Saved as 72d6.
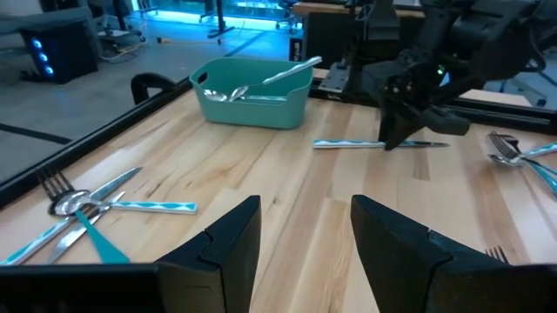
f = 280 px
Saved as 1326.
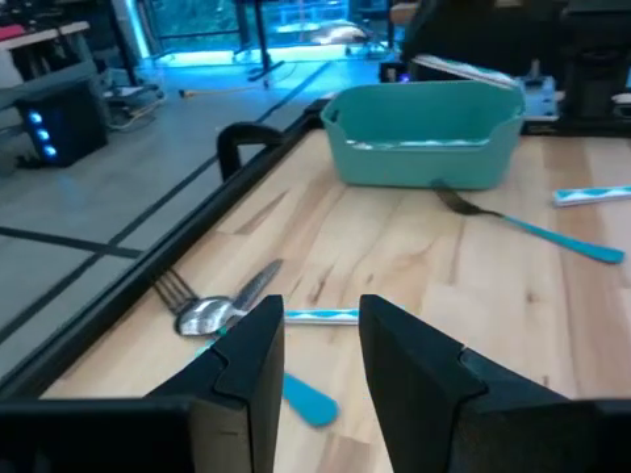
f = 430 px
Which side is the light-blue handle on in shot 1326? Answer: Right
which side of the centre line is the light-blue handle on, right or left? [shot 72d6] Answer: Left
